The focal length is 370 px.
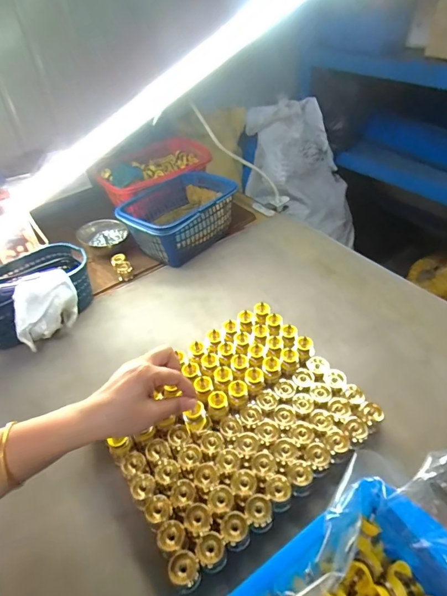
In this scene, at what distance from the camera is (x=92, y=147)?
0.66 meters

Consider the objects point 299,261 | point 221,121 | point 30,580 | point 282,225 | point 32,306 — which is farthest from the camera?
point 221,121

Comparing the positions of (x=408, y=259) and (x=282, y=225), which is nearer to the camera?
(x=282, y=225)

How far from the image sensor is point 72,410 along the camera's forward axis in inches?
14.49

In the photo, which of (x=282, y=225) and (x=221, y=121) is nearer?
(x=282, y=225)

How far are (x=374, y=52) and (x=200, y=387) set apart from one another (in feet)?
3.85

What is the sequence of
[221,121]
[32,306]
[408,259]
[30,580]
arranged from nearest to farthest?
[30,580]
[32,306]
[221,121]
[408,259]

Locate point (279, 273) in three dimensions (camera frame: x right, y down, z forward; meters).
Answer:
(0.112, -0.048, 0.728)

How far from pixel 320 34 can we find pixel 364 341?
99.9 centimetres

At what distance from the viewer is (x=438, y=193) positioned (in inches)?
44.26

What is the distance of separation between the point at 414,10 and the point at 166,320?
43.41 inches

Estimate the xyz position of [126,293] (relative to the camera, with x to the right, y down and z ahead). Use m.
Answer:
(-0.191, -0.008, 0.725)

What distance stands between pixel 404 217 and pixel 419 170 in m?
0.51

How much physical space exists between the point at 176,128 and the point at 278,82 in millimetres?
399

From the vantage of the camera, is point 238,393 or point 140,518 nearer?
point 140,518

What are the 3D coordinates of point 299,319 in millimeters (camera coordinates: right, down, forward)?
(133, 39, 645)

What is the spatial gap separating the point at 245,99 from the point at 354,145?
1.298 ft

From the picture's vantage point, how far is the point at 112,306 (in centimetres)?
69.4

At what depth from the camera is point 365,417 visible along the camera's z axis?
483 mm

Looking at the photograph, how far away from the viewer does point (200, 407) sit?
16.88 inches

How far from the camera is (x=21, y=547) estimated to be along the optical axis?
40.1 centimetres

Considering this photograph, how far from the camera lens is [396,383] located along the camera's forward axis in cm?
54.5

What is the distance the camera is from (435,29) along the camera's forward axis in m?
0.99
